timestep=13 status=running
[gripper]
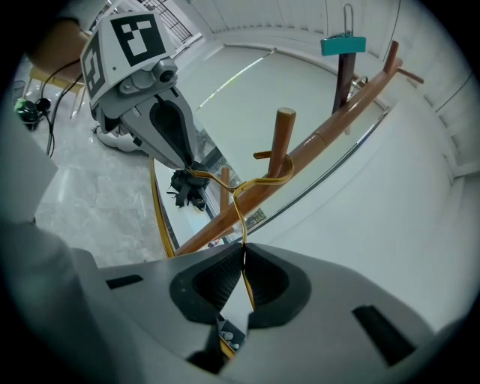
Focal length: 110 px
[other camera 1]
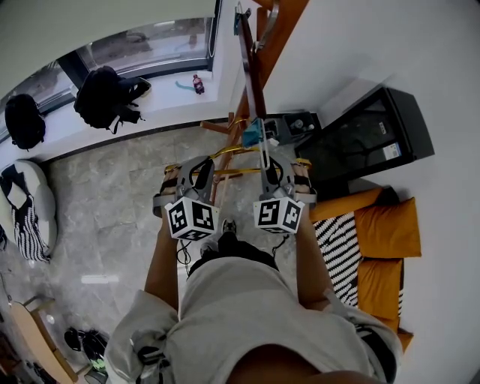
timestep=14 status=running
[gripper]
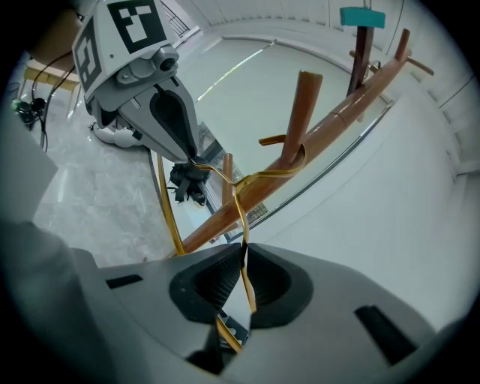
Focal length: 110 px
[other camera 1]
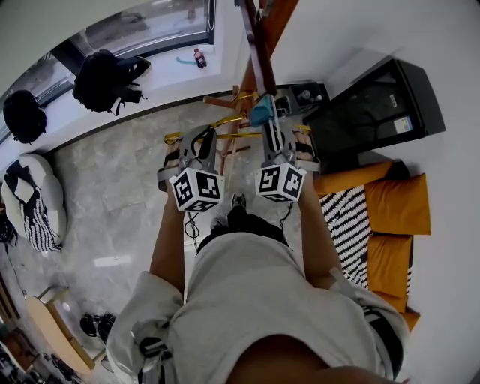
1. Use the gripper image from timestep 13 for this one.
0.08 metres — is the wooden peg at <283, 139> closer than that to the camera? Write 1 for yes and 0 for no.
0
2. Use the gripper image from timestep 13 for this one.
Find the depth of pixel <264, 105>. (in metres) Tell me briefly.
It's 1.034 metres away.
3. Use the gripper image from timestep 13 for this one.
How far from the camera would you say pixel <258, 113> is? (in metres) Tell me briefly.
Somewhere near 1.053 metres.
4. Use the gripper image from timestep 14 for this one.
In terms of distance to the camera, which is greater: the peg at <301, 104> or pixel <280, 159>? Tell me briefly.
It's pixel <280, 159>.
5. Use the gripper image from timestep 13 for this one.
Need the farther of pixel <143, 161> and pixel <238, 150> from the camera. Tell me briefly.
That would be pixel <143, 161>.
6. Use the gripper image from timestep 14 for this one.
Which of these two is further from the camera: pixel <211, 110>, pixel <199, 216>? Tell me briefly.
Probably pixel <211, 110>.
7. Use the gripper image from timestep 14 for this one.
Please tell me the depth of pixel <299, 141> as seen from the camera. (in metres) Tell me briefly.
Somewhere near 0.103 metres.
